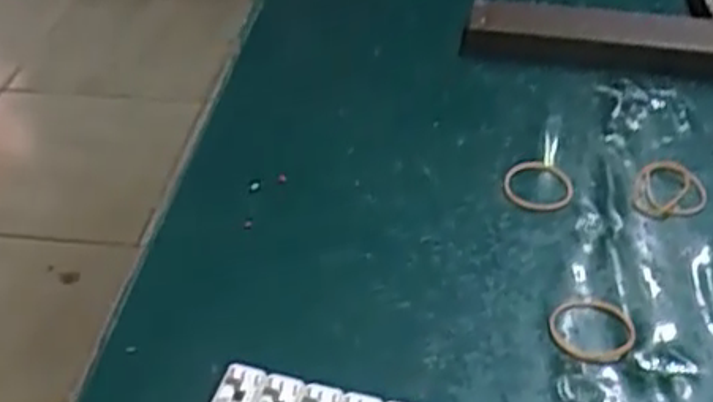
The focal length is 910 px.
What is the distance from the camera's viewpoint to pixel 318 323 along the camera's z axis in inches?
14.15

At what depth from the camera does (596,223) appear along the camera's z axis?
39.4 cm

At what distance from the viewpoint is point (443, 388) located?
33.3 cm

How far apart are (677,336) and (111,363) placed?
0.712 feet

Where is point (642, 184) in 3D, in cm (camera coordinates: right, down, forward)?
(13.0, -0.8, 40.9)

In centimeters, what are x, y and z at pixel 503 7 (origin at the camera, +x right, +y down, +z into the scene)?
(7.9, -10.4, 48.9)

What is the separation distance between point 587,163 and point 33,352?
106.5 cm

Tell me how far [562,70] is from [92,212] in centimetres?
112.5

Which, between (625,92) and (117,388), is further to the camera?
(625,92)

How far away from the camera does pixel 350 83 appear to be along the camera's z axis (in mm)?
512

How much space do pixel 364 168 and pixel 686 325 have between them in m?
0.16

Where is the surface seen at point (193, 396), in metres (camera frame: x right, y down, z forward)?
(-0.059, 0.071, 0.335)

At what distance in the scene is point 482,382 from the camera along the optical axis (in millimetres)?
335

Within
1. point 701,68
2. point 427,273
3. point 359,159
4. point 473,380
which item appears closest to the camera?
point 473,380

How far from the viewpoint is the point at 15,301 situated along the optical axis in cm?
139.8

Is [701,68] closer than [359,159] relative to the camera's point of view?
No

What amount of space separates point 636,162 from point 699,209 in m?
0.04

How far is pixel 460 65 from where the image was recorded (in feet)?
1.59

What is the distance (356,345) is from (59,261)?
1178mm

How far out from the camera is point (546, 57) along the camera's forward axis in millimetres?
480

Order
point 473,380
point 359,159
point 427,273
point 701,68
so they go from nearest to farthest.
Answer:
point 473,380, point 427,273, point 359,159, point 701,68

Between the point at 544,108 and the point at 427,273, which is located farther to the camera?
the point at 544,108

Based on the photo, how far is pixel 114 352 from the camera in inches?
13.97
